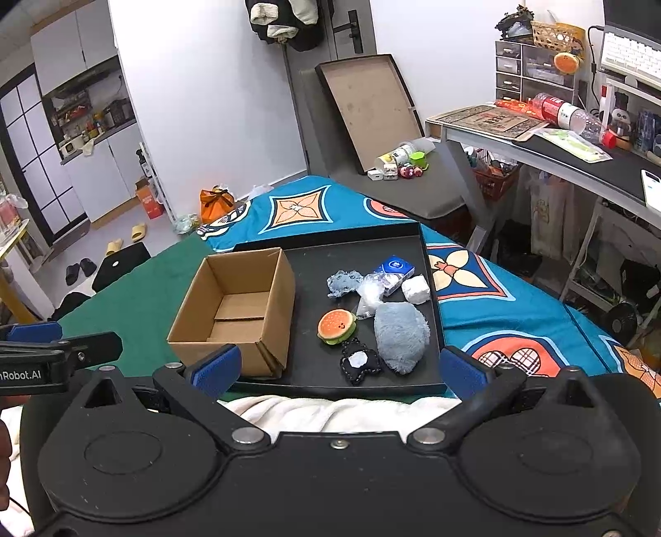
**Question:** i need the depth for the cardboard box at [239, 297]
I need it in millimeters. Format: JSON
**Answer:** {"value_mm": 550}

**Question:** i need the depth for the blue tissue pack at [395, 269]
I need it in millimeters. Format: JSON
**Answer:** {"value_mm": 516}

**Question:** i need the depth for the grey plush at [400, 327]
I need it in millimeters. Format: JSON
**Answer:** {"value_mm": 371}

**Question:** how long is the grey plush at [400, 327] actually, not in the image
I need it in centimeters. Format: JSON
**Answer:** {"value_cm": 9.5}

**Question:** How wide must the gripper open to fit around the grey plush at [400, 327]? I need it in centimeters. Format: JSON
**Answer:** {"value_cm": 6.7}

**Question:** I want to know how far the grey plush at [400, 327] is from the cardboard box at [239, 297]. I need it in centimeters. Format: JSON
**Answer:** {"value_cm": 31.6}

